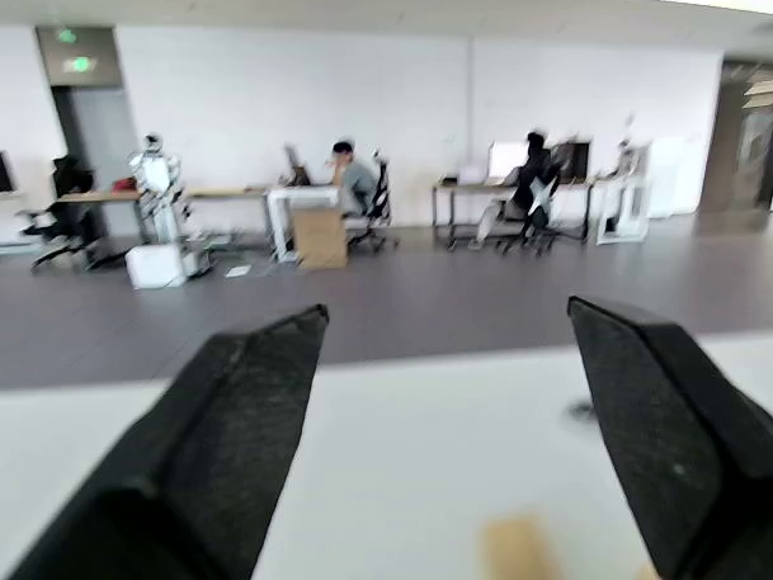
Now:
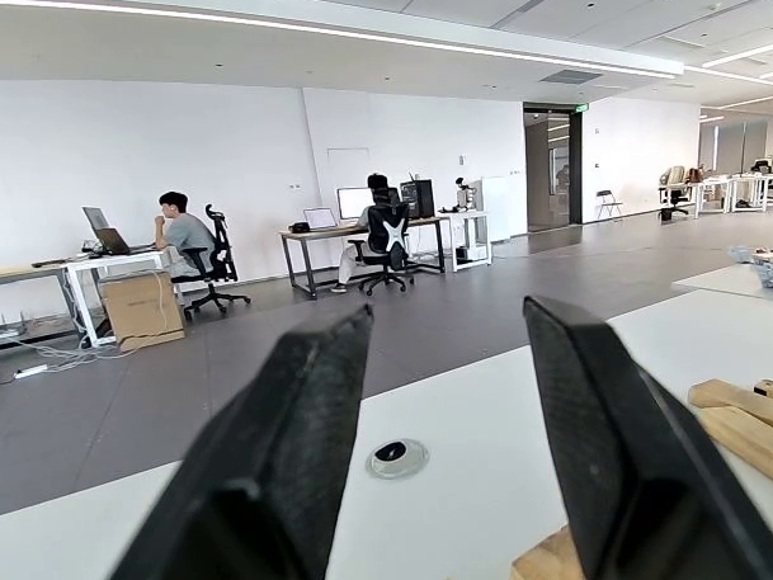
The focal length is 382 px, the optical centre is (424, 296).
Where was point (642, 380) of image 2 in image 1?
on the gripper
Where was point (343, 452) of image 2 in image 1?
on the gripper
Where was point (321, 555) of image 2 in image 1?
on the gripper
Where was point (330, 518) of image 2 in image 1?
on the gripper
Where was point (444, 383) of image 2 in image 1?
hidden
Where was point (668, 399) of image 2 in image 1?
on the gripper
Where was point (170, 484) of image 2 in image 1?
on the gripper
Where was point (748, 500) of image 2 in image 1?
on the gripper
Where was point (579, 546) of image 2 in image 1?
on the gripper
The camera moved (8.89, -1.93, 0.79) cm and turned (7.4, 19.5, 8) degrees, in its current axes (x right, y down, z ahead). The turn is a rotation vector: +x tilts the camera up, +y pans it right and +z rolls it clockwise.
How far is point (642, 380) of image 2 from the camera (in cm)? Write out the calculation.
In image 1: it moves with the camera, so can't triangulate
Depth ≈ 6.2 cm
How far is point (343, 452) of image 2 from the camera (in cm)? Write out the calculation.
In image 1: it moves with the camera, so can't triangulate
Depth ≈ 7.8 cm
